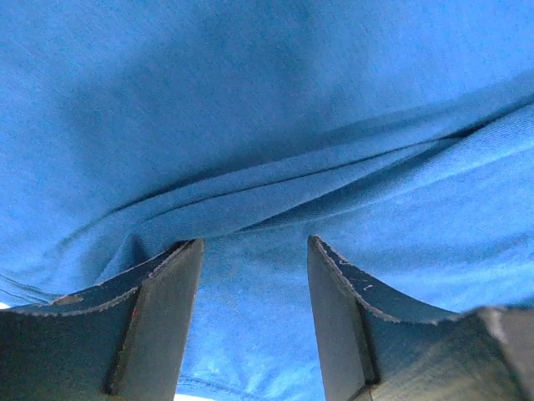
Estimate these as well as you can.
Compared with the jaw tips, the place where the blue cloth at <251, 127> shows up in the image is higher.
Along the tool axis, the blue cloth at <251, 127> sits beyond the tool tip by 2 cm.
